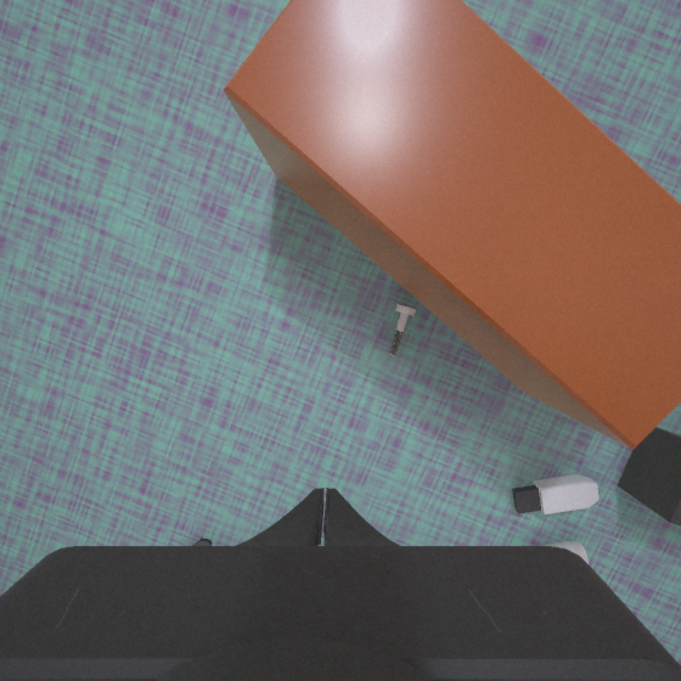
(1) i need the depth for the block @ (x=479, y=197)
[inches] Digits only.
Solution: 4.4
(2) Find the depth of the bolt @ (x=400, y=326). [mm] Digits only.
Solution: 192
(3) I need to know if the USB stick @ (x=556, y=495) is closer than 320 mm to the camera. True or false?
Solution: True
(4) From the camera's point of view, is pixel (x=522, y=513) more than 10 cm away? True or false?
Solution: True
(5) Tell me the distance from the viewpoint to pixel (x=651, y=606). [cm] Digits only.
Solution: 21.1
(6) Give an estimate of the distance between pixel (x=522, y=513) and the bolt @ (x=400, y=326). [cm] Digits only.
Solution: 12.3
